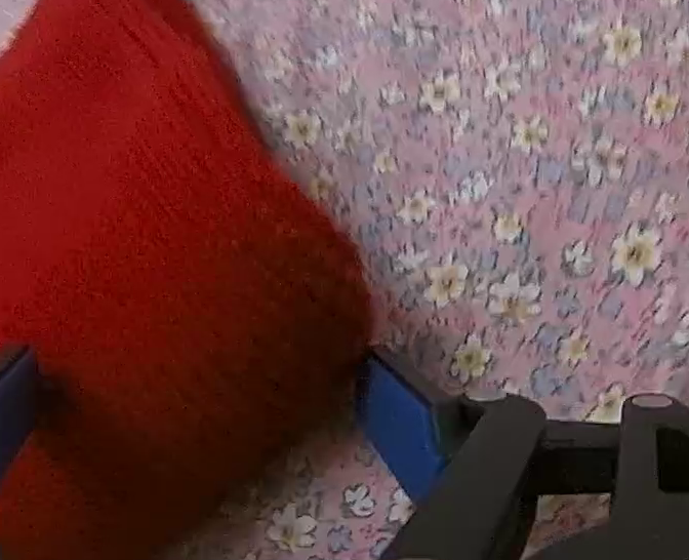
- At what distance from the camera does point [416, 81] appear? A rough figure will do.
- 8 inches
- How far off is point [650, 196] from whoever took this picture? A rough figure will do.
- 6 inches
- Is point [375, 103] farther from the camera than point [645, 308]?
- yes
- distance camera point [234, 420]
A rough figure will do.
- 6 inches
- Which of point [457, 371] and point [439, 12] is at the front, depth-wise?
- point [457, 371]
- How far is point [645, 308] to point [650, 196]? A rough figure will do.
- 1 inch
